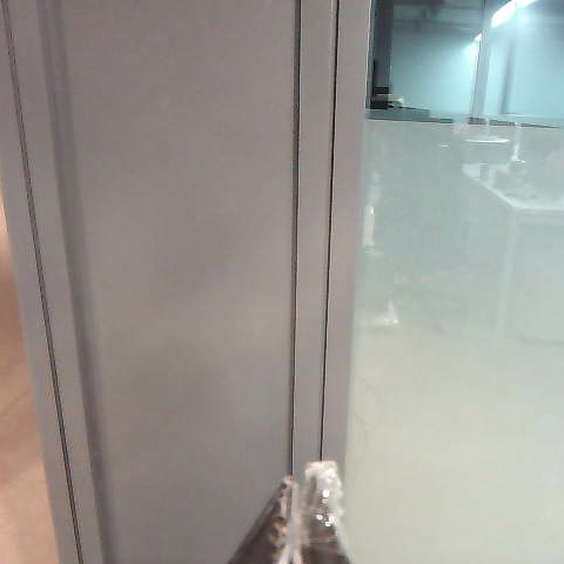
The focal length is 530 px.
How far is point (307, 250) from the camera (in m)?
0.462
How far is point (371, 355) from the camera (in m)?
0.509
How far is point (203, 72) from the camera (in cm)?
43.2
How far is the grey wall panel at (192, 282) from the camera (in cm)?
46.9
